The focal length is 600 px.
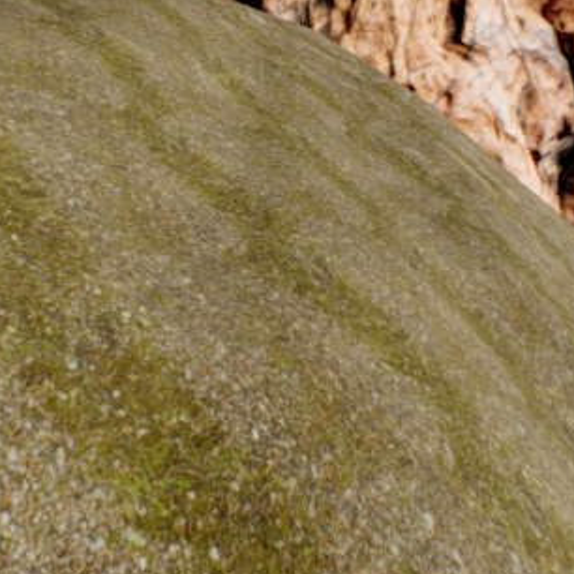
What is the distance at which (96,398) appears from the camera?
14.9ft

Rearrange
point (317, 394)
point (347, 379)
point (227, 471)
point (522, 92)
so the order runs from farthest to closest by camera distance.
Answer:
point (522, 92) > point (347, 379) > point (317, 394) > point (227, 471)

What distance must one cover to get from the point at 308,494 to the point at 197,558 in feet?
2.99

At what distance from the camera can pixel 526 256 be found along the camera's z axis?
12619 millimetres

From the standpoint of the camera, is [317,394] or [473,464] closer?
[317,394]

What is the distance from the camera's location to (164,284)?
6.00 meters

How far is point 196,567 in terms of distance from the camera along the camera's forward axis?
3.94 meters

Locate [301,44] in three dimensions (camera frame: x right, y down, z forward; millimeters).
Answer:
(446, -7623, 17713)

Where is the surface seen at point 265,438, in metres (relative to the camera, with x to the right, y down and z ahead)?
(-0.15, 1.08, 4.86)

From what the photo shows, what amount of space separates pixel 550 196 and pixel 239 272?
30.7 m

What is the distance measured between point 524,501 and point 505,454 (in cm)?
54

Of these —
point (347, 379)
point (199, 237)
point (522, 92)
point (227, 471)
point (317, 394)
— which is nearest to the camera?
point (227, 471)

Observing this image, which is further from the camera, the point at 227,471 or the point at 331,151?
the point at 331,151

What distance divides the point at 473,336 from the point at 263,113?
6.02 metres

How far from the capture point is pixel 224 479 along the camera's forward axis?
14.5 ft

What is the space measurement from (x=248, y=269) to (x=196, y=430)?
2505 millimetres

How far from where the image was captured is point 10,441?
3964 millimetres

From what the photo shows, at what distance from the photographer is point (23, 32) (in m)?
8.83

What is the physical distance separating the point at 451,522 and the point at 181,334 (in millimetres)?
2611

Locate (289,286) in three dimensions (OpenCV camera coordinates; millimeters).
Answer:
(44, -59, 6842)

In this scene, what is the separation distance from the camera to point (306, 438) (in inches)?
196

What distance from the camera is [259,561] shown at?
4079 millimetres

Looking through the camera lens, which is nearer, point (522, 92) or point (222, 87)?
point (222, 87)
